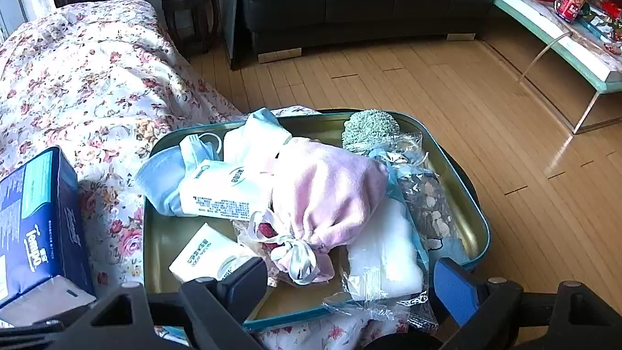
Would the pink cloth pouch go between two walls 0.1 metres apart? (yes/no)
yes

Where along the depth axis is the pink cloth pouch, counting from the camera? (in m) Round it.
0.23 metres

